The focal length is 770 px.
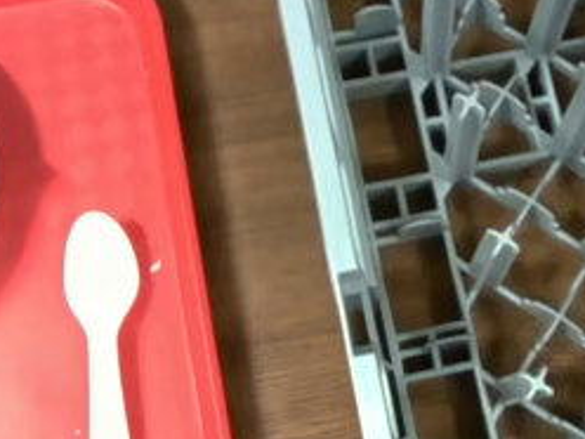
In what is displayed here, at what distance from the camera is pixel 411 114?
1.236 ft

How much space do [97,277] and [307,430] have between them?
11.9cm

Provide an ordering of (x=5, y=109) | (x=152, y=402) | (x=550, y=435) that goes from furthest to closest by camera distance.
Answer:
(x=5, y=109), (x=152, y=402), (x=550, y=435)

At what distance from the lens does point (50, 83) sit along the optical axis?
16.19 inches

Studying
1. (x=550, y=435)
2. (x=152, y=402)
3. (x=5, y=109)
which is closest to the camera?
(x=550, y=435)

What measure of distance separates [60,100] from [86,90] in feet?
0.044

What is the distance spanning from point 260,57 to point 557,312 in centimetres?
19.5

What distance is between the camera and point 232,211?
38.2 cm

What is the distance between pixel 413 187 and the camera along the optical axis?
357 mm

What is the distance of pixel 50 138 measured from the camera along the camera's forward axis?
0.404 meters

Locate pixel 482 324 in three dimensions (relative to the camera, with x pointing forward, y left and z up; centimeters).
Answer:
(34.2, -8.7, -4.8)

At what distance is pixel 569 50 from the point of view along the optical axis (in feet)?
1.179

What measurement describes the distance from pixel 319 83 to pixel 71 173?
6.42 inches

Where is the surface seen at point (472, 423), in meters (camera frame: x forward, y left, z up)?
(0.337, -0.082, -0.093)

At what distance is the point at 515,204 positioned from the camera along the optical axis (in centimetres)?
34.8

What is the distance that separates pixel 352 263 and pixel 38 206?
0.633 feet

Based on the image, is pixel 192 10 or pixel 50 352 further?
pixel 192 10

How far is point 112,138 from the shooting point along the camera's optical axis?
1.308 ft

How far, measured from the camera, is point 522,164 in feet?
1.148

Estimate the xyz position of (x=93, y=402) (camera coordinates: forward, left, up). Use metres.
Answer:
(0.359, 0.087, -0.082)

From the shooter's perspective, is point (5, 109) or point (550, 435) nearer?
point (550, 435)
